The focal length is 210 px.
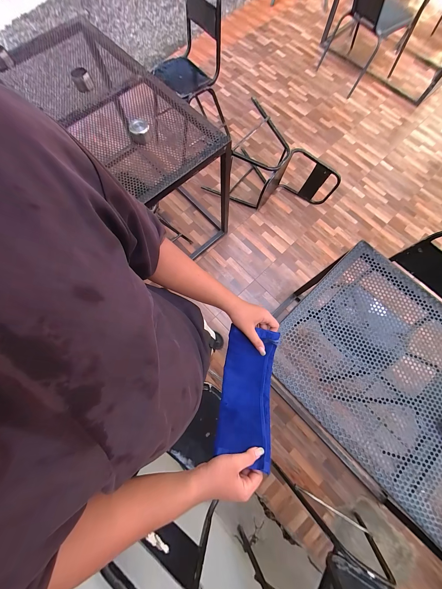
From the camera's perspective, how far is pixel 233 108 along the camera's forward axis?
187.8 centimetres

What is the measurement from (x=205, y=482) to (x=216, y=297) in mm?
332

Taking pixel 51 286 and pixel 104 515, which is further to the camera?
pixel 104 515

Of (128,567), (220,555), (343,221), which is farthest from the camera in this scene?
(343,221)

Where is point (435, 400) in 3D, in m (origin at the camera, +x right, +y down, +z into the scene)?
(0.668, 0.330, 0.639)

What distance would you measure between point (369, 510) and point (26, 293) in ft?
5.97

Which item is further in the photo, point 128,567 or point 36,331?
point 128,567

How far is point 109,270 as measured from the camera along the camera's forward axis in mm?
196

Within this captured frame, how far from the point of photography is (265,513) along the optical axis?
3.767 ft

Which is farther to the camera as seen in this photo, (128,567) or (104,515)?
(128,567)

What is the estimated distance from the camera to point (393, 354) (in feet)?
2.22

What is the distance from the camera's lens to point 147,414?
254 millimetres

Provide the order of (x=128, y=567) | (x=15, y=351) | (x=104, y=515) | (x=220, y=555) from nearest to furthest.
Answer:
(x=15, y=351), (x=104, y=515), (x=128, y=567), (x=220, y=555)

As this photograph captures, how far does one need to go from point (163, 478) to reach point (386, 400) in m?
0.67

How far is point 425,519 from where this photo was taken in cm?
55.5

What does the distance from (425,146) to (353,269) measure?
2.11 meters

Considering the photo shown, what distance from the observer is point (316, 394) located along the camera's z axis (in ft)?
2.09

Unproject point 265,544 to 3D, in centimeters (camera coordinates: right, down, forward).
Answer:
(23.2, 131.6, 108.0)

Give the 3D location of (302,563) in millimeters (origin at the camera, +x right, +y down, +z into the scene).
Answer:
(411, 1363, 1040)

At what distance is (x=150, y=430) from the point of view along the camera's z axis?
10.54 inches

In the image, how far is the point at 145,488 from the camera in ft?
1.10

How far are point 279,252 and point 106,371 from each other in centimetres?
148.6

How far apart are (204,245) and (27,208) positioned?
1.39 metres
